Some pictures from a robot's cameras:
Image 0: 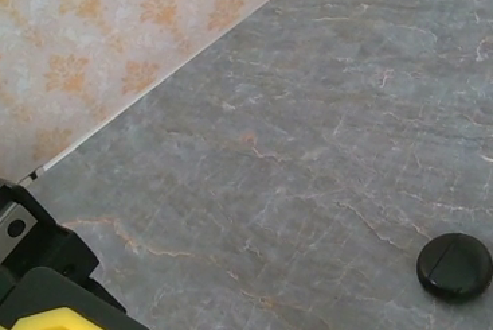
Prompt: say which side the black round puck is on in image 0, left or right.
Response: Right

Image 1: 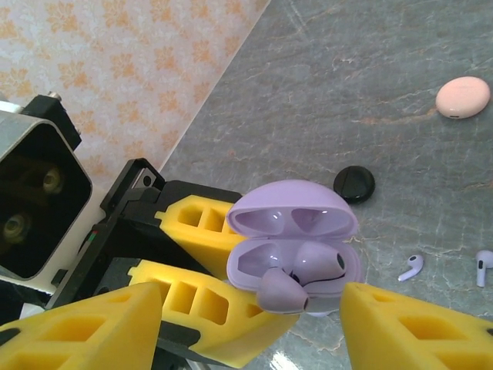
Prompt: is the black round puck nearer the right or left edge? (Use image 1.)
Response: Right

